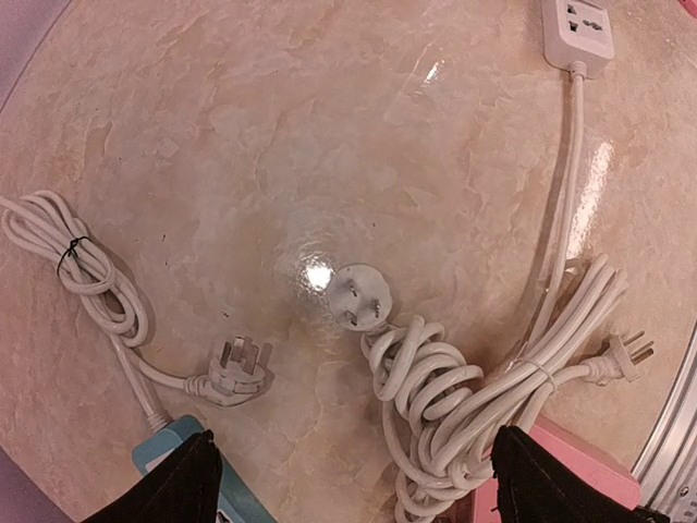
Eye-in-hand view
Question: Sharing only one half of the picture, left or right, which half would mostly show the teal power strip?
Answer: left

Question: Suppose the picture is reflected across a vertical line. Would the teal power strip then sit to the right or left of the plug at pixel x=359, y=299?
Answer: right

Question: Suppose the image is a map with north at the top. Is the teal power strip north of the plug?
Answer: no

